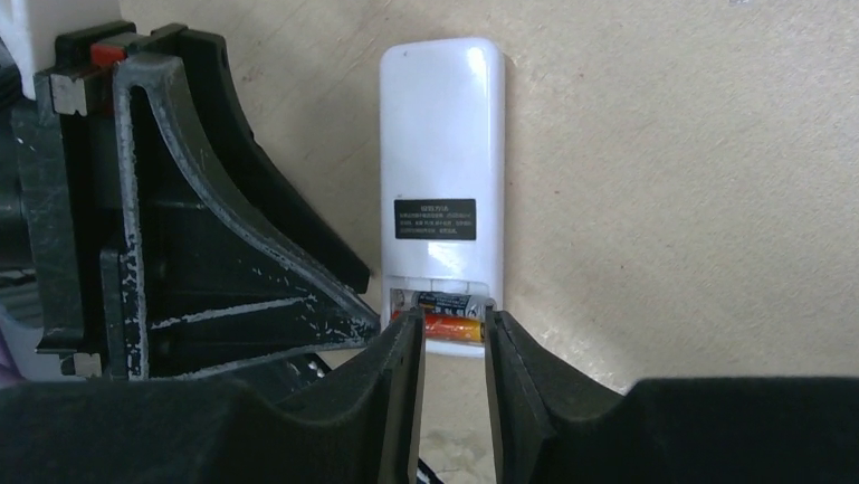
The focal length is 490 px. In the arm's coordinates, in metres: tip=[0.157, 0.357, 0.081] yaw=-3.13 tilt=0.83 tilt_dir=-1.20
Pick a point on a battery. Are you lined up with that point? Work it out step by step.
Battery: pixel (464, 305)
Going straight down, the gripper lands at: (505, 279)
Offset right in the image ≈ -0.017 m
Offset up in the image ≈ -0.012 m
Image right, in the arm's axes = (cos(yaw), sin(yaw)) = (cos(-3.13), sin(-3.13)) = (-1.000, -0.012)
Image up, in the arm's axes = (-sin(yaw), cos(yaw)) = (0.012, -1.000)
Move = offset right × image right + offset up × image up = -0.017 × (-1.000, -0.012) + (-0.012) × (0.012, -1.000) = (0.017, 0.012) m
Target = tip + move = (0.157, 0.357) + (0.017, 0.012) = (0.174, 0.369) m
Distance to move = √(0.017² + 0.012²) = 0.021 m
Lined up (within 0.02 m)? 0.021 ≥ 0.02, so no
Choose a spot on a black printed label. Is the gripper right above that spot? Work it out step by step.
Black printed label: pixel (430, 218)
Going straight down, the gripper lands at: (505, 279)
Offset right in the image ≈ -0.031 m
Offset up in the image ≈ 0.025 m
Image right, in the arm's axes = (cos(yaw), sin(yaw)) = (cos(-3.13), sin(-3.13)) = (-1.000, -0.012)
Image up, in the arm's axes = (-sin(yaw), cos(yaw)) = (0.012, -1.000)
Move = offset right × image right + offset up × image up = -0.031 × (-1.000, -0.012) + 0.025 × (0.012, -1.000) = (0.031, -0.025) m
Target = tip + move = (0.157, 0.357) + (0.031, -0.025) = (0.188, 0.332) m
Distance to move = √(0.031² + (-0.025)²) = 0.040 m
Lined up (within 0.02 m)? 0.040 ≥ 0.02, so no
